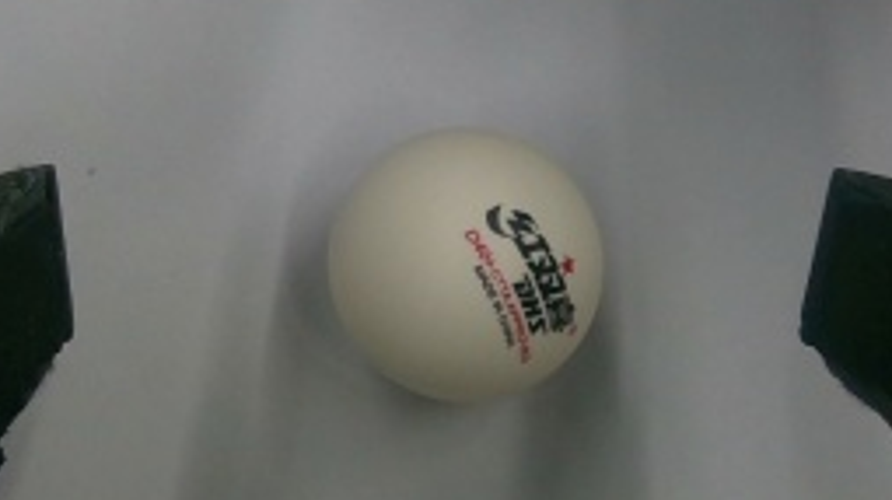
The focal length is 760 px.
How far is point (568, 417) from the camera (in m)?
0.122
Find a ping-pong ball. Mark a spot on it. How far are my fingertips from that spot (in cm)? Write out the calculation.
Where the fingertips would meet: at (436, 186), depth ≈ 11.2 cm
Ping-pong ball: at (463, 263), depth ≈ 9.2 cm
Ahead = object depth − fingertip depth = 9.2 − 11.2 = -2.0 cm
Right of the fingertips ≈ 0.1 cm
Down from the fingertips ≈ 0.8 cm
Total distance = √(ahead² + right² + down²) = √((-2.0)² + 0.1² + 0.8²) = 2.2 cm
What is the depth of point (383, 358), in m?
0.100
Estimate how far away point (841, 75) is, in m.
0.148
